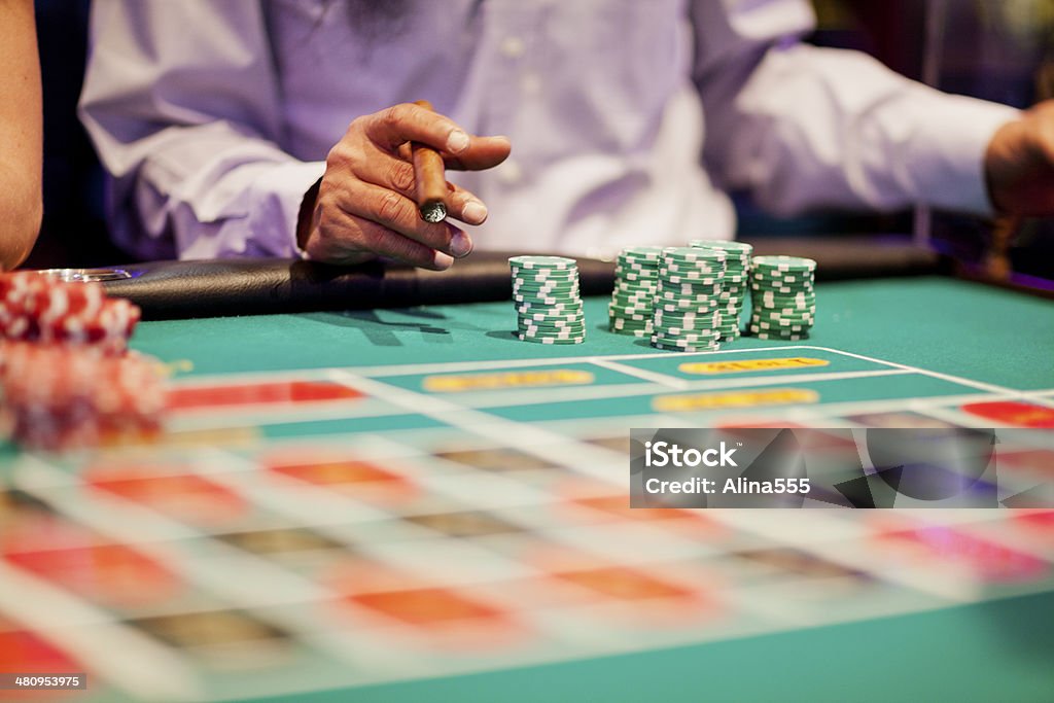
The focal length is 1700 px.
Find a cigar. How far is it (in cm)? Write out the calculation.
Pixel: (429, 178)
Endpoints: (419, 100), (434, 221)
Size in pixels = sqrt((434 - 419)^2 + (221 - 100)^2) = 122 px
Physical size: about 7.5 cm
Depth = focal length * physical size / size in pixels = 1700 * 7.5 / 122 = 104.5 cm
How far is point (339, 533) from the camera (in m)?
0.72
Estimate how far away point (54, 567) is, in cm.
69.0
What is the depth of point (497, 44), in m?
1.46
